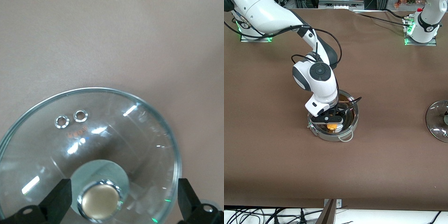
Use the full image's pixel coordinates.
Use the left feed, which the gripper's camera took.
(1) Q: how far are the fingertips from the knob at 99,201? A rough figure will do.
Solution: Around 4 centimetres to the knob at 99,201.
